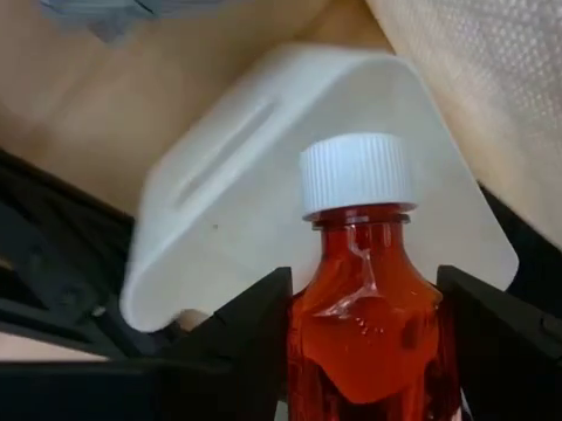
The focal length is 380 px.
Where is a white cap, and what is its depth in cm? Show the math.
Pixel: (355, 173)
Edges: (300, 180), (411, 168)
Size in pixels = sqrt((411 - 300)^2 + (180 - 168)^2) = 112 px
Actual size: about 2.7 cm
Distance from the camera = focal length * actual size / size in pixels = 380 * 2.7 / 112 = 9.2 cm
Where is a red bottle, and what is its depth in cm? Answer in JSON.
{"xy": [364, 316], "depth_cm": 8.0}
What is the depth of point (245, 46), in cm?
18.1
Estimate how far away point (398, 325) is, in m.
0.080
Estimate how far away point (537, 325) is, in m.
0.069
